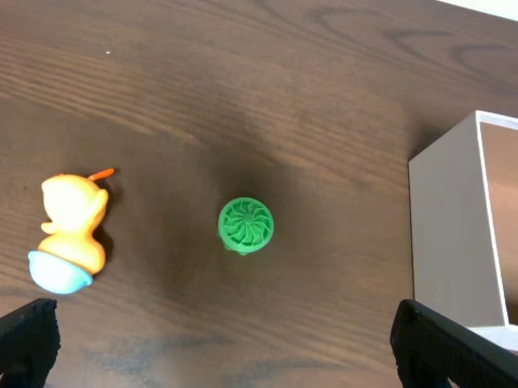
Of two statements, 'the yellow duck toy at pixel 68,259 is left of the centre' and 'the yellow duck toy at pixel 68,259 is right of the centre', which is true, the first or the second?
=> The first
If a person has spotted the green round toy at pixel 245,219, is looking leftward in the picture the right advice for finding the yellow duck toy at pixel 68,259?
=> Yes
